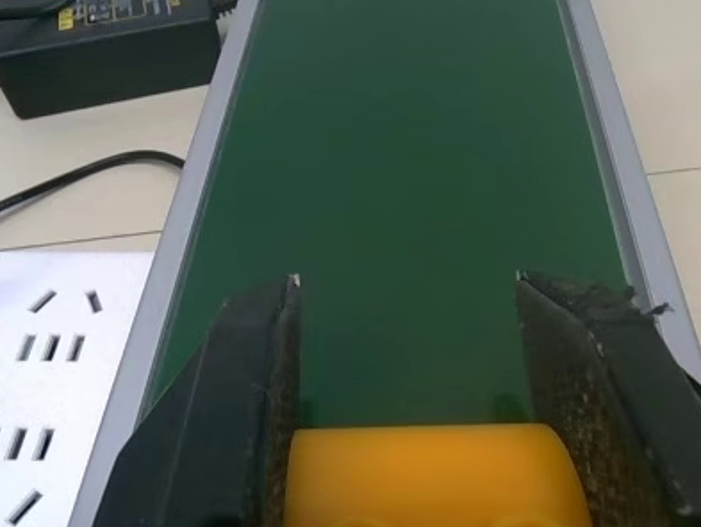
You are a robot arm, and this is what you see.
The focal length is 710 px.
The spot at pixel (63, 204) to the conveyor at (405, 70), how far?
1. 75 mm
2. 335 mm
3. 158 mm
4. 35 mm
3
how about the spot at pixel (578, 65), is it farther than 100 mm from the camera
1. Yes
2. No
1
What's the camera depth reading for the spot at pixel (172, 433)?
1. 131 mm
2. 34 mm
3. 67 mm
4. 18 mm
3
In this photo, does the conveyor at (405, 70) lie less than 90 mm from the point the shot was taken from?
1. No
2. Yes
1
